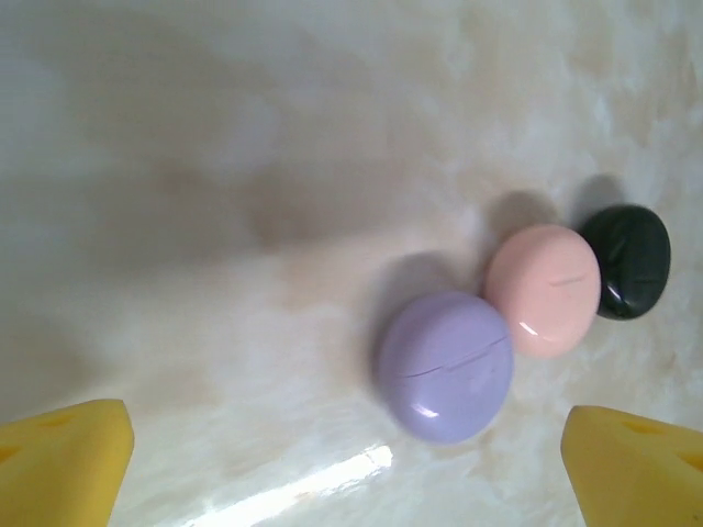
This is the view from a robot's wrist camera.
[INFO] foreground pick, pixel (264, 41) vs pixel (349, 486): pixel (264, 41)
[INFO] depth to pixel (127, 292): 107 millimeters
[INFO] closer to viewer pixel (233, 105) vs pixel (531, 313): pixel (233, 105)
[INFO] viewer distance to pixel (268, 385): 126 millimeters
